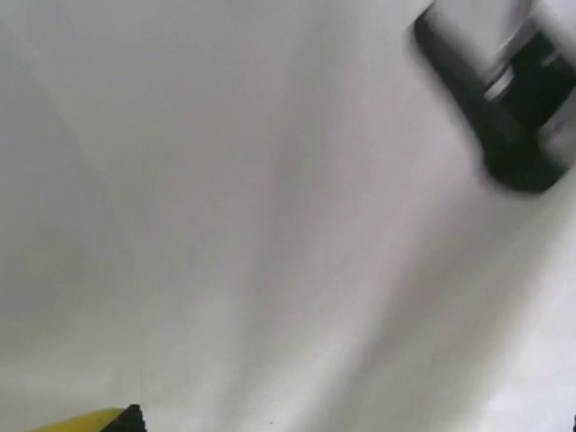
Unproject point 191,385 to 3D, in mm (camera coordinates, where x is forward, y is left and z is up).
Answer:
(141, 23, -42)

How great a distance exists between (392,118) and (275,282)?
60 millimetres

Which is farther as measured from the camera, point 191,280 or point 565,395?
point 565,395

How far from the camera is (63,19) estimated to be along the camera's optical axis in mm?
132

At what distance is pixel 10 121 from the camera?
0.13 metres

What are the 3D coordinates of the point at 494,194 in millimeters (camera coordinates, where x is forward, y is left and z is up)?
(180, -68, 7)

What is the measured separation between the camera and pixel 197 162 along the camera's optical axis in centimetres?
14.3

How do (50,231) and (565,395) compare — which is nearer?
(50,231)

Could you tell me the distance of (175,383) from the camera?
0.457 ft

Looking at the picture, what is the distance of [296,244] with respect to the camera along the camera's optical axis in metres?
0.15

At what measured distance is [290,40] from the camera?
0.504 ft

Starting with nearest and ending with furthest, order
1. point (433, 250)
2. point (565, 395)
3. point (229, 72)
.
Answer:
point (229, 72), point (433, 250), point (565, 395)

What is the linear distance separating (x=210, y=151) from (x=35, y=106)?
0.04 m

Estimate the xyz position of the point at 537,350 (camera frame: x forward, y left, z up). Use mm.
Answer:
(185, -86, -47)

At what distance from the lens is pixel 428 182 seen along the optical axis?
17.0 cm

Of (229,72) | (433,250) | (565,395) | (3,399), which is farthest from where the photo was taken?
(565,395)

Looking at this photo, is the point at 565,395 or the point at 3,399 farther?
the point at 565,395

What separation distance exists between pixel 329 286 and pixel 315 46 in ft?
0.22

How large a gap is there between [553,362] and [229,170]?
0.432 ft

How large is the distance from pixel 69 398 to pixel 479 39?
0.510 ft

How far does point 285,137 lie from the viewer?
0.499ft

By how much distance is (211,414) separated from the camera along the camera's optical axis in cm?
14.3

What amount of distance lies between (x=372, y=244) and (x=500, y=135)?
61 millimetres
